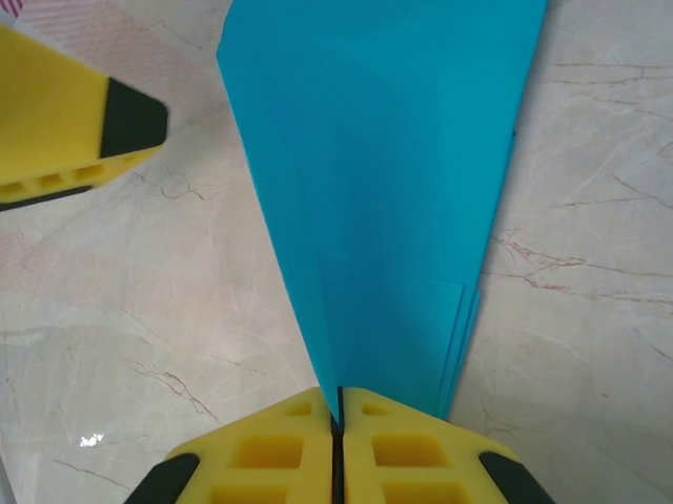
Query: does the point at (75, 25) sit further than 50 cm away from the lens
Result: No
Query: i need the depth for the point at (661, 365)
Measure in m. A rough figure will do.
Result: About 0.07 m
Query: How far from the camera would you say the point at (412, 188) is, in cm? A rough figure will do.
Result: About 10 cm
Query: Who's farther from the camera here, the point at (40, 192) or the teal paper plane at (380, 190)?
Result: The point at (40, 192)
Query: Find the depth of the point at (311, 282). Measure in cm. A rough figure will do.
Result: About 12 cm
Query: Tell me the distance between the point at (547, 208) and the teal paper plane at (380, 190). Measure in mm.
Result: About 41 mm
